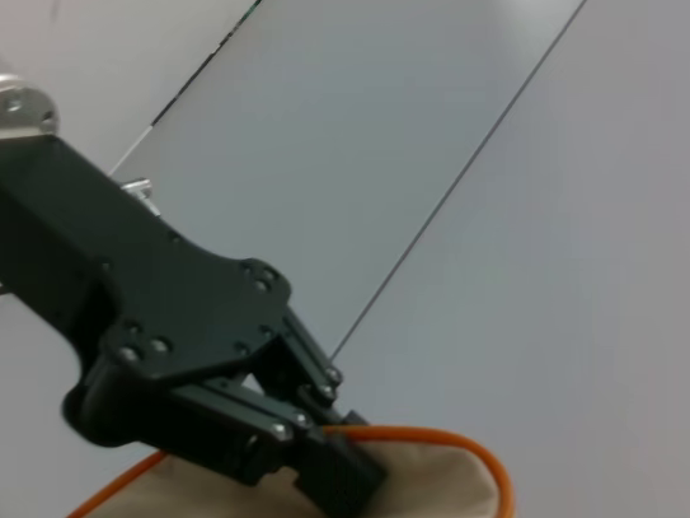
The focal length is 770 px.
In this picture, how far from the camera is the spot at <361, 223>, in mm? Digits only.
681
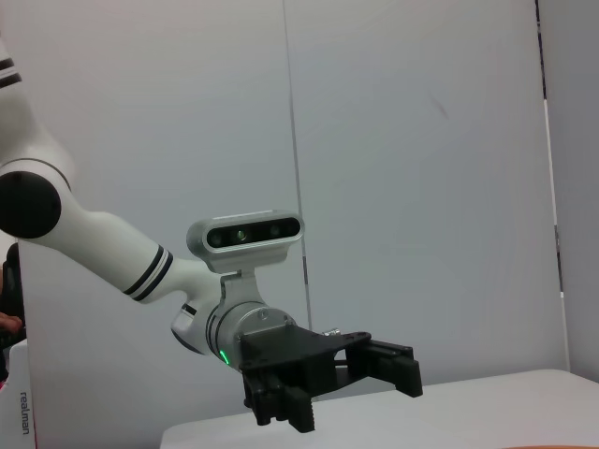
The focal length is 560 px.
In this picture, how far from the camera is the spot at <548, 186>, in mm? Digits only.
896
